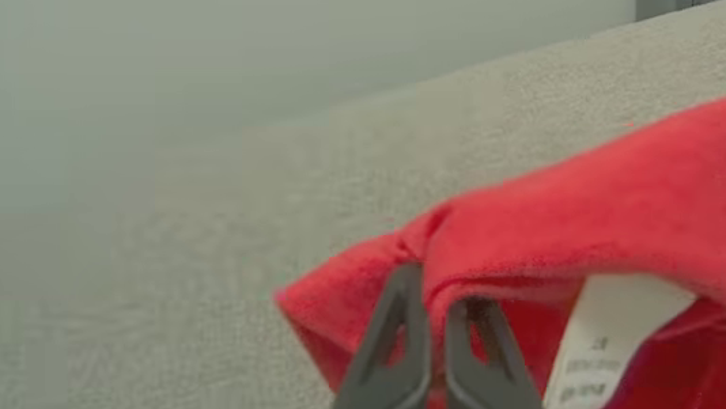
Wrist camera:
Need depth of point <178, 294> from the camera. 12.1 inches
distance camera point <6, 41> 24.6 inches
From where this photo was taken, how far away is point <280, 253>? 12.1 inches
Tell which is farther away: point <498, 171> or point <46, 148>. point <46, 148>
Need the closer of point <309, 171> and point <94, 146> to the camera. point <309, 171>
